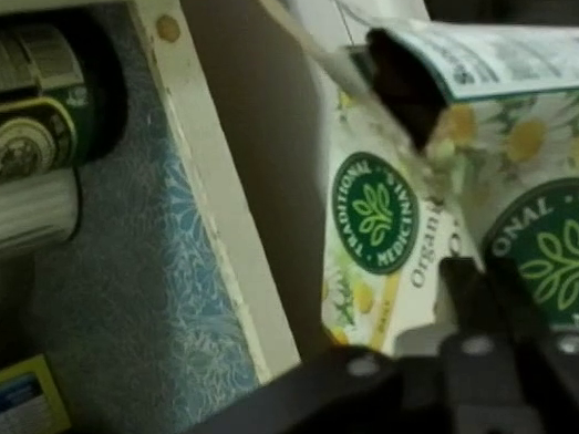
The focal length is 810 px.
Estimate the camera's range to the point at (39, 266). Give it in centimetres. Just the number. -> 47.1
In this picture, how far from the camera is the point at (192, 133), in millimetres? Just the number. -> 344
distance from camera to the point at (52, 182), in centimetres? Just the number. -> 40.0
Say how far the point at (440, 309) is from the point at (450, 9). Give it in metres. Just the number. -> 0.289
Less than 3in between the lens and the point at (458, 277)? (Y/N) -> N
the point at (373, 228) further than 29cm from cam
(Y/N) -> N
